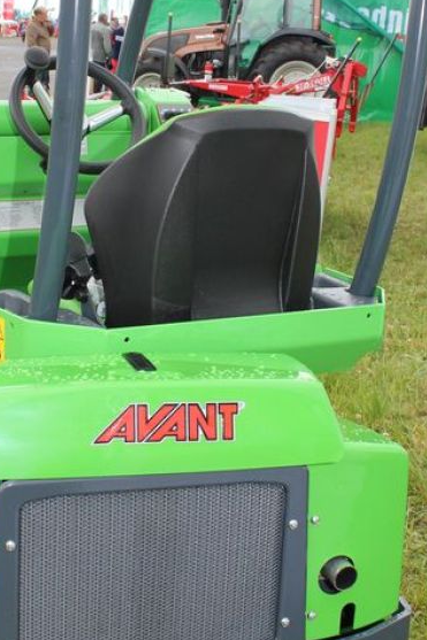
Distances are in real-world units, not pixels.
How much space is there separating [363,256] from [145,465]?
2.46 ft

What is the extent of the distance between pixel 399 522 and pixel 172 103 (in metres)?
1.63

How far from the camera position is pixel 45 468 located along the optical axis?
1714mm

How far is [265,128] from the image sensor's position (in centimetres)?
205

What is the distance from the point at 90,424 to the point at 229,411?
0.24m

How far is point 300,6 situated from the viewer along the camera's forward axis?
1583 centimetres

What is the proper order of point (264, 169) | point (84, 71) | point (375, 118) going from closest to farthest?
point (84, 71)
point (264, 169)
point (375, 118)

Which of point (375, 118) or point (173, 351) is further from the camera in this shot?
point (375, 118)

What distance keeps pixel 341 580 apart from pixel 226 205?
0.71 m

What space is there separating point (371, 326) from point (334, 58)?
1377 cm

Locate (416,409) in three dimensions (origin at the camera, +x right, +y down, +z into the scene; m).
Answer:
(0.86, 0.38, 4.71)

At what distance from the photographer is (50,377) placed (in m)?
1.80

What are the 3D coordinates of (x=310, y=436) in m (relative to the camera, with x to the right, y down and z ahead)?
(0.16, 0.20, 1.87)

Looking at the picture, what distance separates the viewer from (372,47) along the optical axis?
19.5 meters

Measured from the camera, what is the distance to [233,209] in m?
2.09

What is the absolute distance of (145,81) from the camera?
54.4 feet

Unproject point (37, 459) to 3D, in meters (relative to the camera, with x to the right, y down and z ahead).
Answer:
(-0.28, 0.22, 1.71)

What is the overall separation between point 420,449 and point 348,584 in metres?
2.38

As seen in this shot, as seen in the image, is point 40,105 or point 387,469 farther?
point 40,105

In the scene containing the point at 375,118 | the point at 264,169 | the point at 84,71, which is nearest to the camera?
the point at 84,71

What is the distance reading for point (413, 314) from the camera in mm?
6250

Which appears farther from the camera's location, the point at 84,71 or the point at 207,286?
the point at 207,286

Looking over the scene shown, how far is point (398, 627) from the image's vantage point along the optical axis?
80.2 inches
